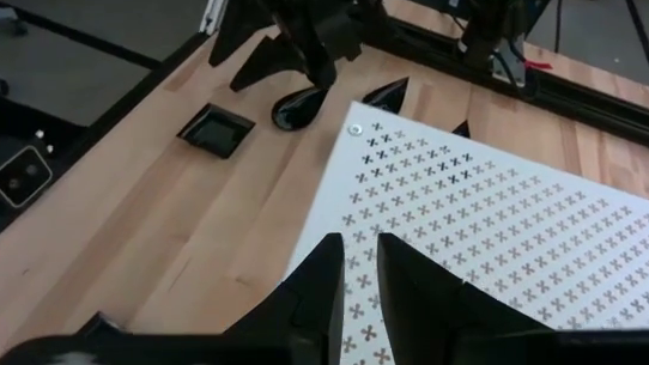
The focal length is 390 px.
Is pixel (497, 83) or pixel (5, 143) the nearer one? -> pixel (5, 143)
What is the distance between the camera and the rounded dish at (301, 104)? Answer in centimeters. Round it. Number only. -> 47
I need to know which is nearer the camera, pixel (183, 181) or pixel (492, 225). -> pixel (492, 225)
How much distance separates the camera from pixel (495, 220)? Answer in centimeters. Round it. Number only. -> 23
What's the depth to pixel (586, 34)? Answer in centimeters. Round it. Number only. -> 261
Measure the straight-line distance from the rounded dish at (301, 104) to pixel (497, 83). Answer in centimeters. Round it. Number only. -> 31
Estimate depth: pixel (638, 12). Answer in centimeters. Round it. Number only. -> 297
What's the as-the-crow-flies distance from pixel (638, 12) to pixel (5, 143)? Answer in centimeters. Round it. Number only. -> 400
